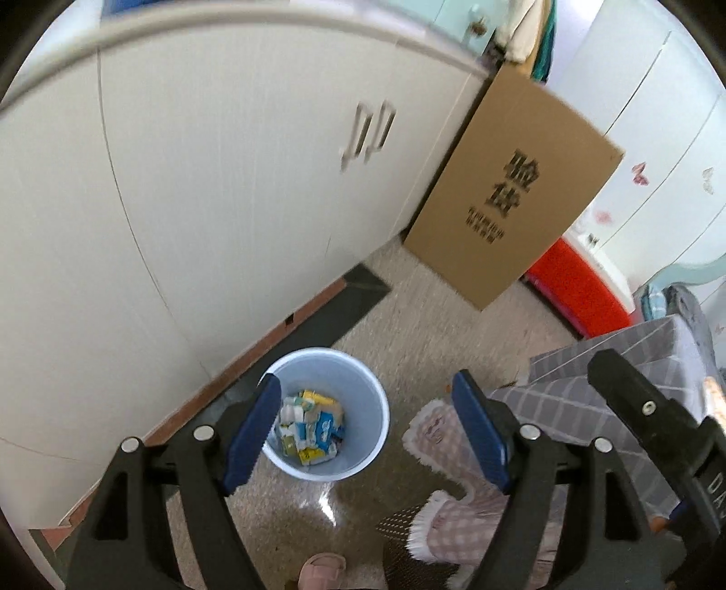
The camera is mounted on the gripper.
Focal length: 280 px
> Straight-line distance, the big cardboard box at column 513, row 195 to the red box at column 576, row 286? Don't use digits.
sixty-seven centimetres
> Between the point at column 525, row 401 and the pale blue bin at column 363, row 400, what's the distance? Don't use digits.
thirty-three centimetres
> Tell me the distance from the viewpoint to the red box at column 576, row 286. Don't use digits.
one hundred five centimetres
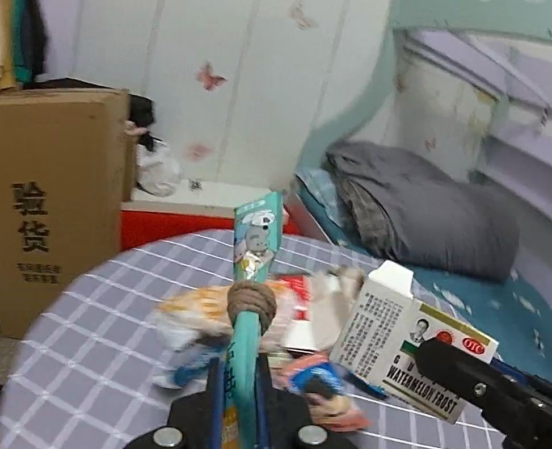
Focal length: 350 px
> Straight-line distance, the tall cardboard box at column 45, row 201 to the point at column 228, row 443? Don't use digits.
ninety-four centimetres
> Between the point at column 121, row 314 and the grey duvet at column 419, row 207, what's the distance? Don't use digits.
one hundred fourteen centimetres
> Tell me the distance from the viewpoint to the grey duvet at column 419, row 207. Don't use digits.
one hundred twenty-one centimetres
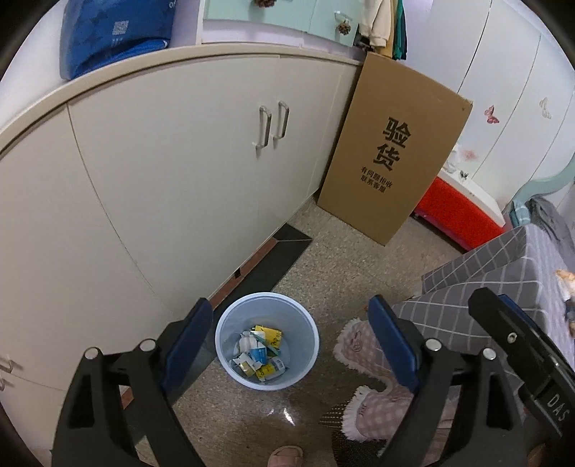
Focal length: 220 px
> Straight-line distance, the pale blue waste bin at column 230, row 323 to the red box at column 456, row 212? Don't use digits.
one hundred thirty-two centimetres
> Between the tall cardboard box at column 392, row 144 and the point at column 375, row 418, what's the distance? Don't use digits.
eighty-eight centimetres
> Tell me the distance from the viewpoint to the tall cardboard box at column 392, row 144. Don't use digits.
seventy-five centimetres
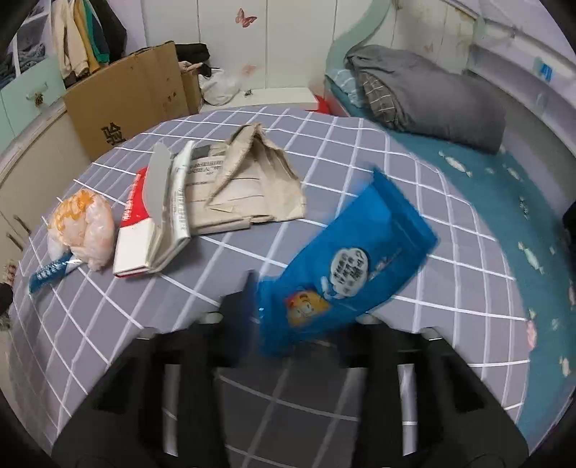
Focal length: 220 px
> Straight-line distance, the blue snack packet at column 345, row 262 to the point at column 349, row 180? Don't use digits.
twelve centimetres
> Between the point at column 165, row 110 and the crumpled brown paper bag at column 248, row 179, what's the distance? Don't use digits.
seventy-eight centimetres
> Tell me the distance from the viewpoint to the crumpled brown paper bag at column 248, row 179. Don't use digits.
seventeen centimetres
